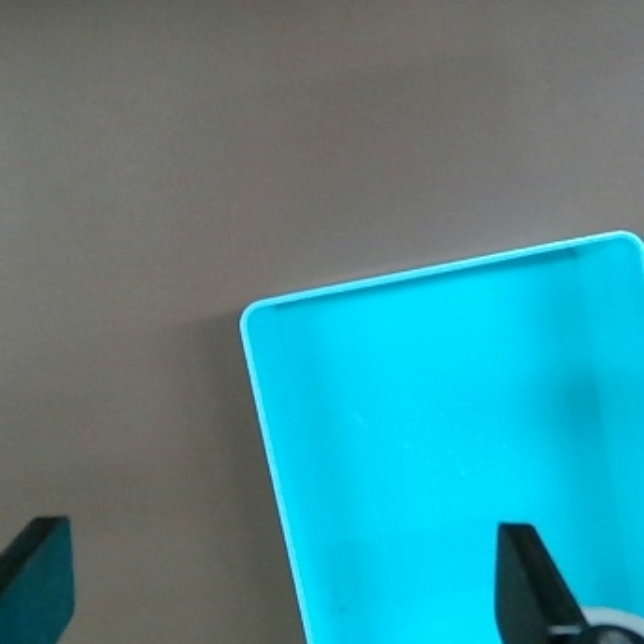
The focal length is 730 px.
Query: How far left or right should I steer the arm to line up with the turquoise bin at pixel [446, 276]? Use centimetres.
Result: 9.2 centimetres to the right, more or less.
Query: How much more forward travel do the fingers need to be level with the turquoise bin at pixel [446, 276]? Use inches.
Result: The turquoise bin at pixel [446, 276]: 14.1 inches.
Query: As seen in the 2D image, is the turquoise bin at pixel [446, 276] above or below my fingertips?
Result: In the 2D image, the turquoise bin at pixel [446, 276] is above the fingertips.
